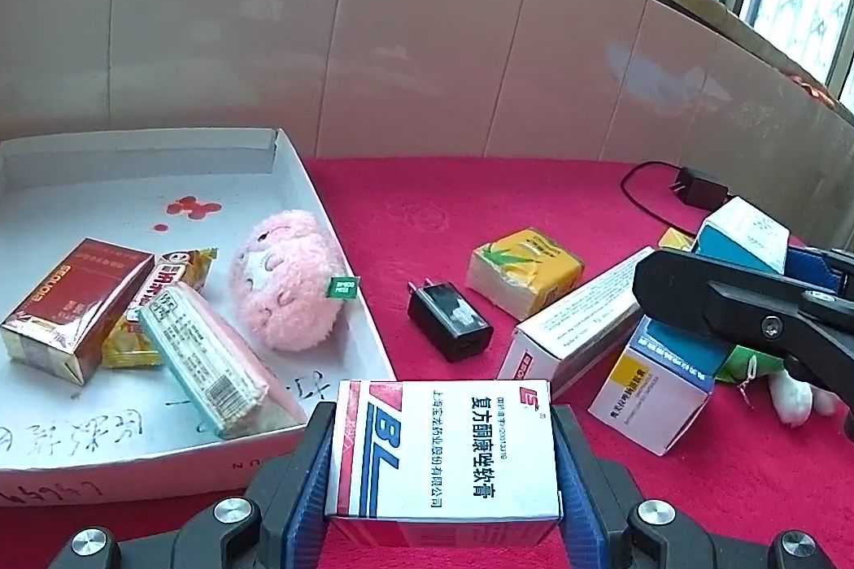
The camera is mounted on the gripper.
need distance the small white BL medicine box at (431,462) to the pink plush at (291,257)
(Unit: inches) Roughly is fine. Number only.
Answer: 6
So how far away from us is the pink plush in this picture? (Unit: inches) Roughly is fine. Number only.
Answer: 9
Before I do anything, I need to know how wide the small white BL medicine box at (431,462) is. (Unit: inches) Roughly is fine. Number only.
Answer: 2
